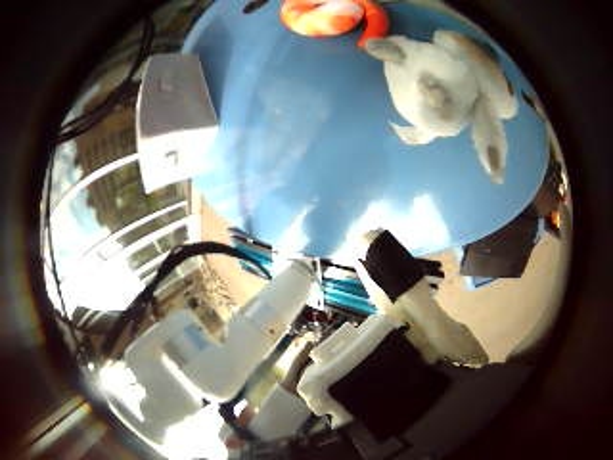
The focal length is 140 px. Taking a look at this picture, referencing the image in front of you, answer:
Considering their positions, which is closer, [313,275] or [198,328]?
[198,328]

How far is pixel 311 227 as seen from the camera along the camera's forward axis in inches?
8.62

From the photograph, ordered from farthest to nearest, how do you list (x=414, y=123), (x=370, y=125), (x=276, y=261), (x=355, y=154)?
(x=276, y=261), (x=355, y=154), (x=370, y=125), (x=414, y=123)

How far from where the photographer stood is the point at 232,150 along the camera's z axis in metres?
0.237

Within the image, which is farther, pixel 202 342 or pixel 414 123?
pixel 202 342

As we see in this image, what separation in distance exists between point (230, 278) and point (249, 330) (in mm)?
3415

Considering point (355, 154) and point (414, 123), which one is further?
point (355, 154)

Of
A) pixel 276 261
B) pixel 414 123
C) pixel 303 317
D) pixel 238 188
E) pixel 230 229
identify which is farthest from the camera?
pixel 303 317

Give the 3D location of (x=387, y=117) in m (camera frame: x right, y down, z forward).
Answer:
(0.081, -0.106, 0.107)

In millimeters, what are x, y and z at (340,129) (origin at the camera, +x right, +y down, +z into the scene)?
(39, -106, 137)

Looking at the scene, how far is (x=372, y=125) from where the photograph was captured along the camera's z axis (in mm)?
118

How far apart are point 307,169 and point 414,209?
13.6cm

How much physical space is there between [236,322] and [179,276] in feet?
15.709

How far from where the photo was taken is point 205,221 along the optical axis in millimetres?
2489

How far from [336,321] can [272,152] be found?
55.6 centimetres

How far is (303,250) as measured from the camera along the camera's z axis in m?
0.250

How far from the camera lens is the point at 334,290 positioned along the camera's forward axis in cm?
31.1

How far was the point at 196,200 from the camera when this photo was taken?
2163 mm

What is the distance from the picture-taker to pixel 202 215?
2.508m

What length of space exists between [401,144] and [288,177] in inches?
5.80

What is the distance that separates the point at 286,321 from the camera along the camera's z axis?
9.69 inches

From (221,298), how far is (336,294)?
17.354ft

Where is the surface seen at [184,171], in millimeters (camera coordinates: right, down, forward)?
(-308, -141, 290)
